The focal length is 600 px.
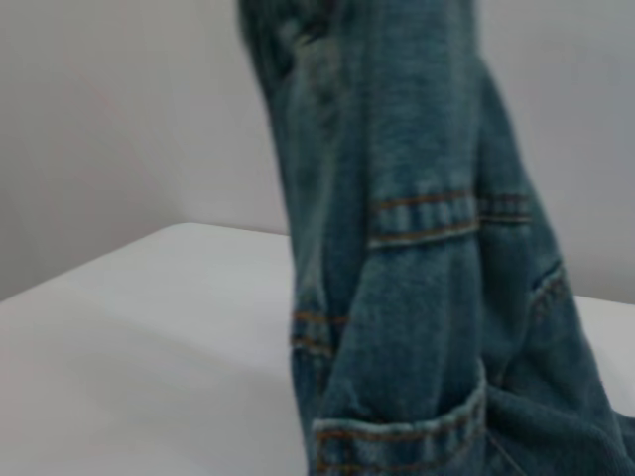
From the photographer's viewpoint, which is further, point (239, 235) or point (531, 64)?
point (239, 235)

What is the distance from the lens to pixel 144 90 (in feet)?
2.074

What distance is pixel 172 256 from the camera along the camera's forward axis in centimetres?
62.8

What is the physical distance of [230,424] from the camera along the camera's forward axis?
34.8 cm

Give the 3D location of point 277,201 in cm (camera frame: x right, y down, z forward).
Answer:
(-4.8, -3.8, 61.3)

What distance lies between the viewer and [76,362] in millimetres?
449

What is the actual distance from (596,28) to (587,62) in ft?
0.070

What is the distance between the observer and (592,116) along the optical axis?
392 mm

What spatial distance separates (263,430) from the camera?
33.8 centimetres

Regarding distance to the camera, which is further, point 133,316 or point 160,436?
point 133,316

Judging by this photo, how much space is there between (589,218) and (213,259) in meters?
0.346

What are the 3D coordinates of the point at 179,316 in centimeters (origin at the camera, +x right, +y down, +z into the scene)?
(-11.8, 6.3, 49.1)

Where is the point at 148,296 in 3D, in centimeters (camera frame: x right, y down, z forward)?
(-15.8, 5.1, 54.1)

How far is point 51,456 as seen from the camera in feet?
1.140

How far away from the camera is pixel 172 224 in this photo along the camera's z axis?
703 mm

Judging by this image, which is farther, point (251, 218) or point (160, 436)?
point (251, 218)

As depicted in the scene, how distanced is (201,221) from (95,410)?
1.038 feet

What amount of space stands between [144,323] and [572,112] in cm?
35.6

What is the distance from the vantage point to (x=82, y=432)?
36.5cm

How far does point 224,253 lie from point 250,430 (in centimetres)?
29.1

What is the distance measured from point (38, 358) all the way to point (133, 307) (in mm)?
85
